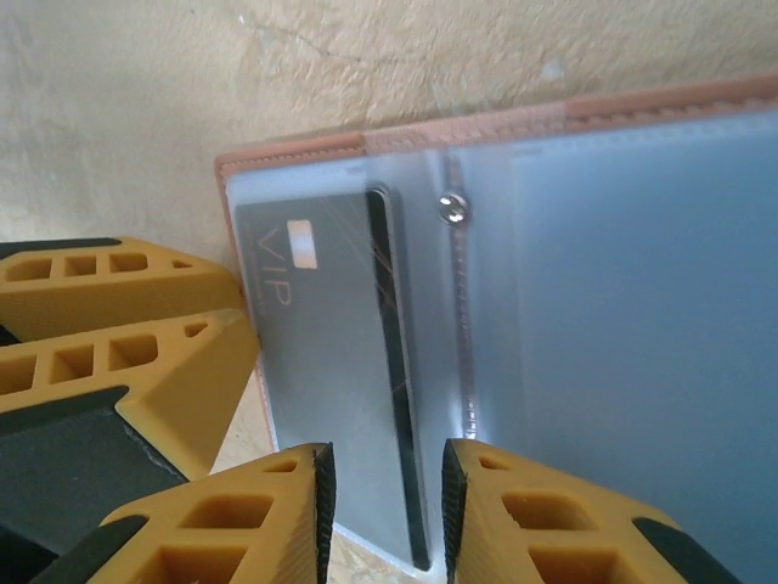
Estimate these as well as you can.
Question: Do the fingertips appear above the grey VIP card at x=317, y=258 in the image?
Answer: no

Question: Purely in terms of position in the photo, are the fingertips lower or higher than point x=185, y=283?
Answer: lower

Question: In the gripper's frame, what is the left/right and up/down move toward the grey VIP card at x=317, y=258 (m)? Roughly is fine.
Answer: 0.02 metres to the left, then 0.03 metres up

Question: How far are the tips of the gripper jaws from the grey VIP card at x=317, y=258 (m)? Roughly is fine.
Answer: ~0.05 metres

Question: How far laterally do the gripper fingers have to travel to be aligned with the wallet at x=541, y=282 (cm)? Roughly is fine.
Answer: 3 centimetres to the right

